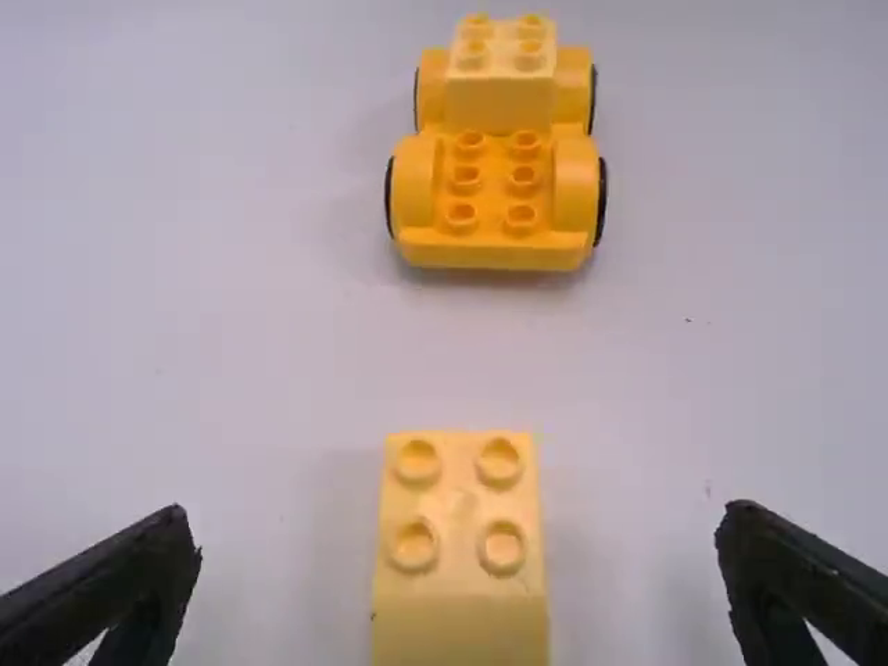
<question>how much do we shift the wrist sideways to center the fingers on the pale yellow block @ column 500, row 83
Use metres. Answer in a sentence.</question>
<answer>The lateral shift required before the jaws line up with the pale yellow block @ column 500, row 83 is 0.012 m right.</answer>
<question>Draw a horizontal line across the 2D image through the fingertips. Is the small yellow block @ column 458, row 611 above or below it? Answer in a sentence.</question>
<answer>In the 2D image, the small yellow block @ column 458, row 611 is below the fingertips.</answer>
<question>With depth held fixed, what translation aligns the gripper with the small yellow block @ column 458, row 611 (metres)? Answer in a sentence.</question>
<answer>In the wrist camera view, aligning the jaws with the small yellow block @ column 458, row 611 takes a move of 0.000 m left and 0.011 m down.</answer>
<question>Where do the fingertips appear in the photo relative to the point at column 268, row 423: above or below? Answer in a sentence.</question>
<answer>In the photo, the fingertips are below the point at column 268, row 423.</answer>
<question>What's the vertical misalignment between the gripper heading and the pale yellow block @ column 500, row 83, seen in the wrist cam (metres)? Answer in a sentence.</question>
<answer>In the tool frame, the up-or-down offset from the tool line to the pale yellow block @ column 500, row 83 is 0.070 m up.</answer>
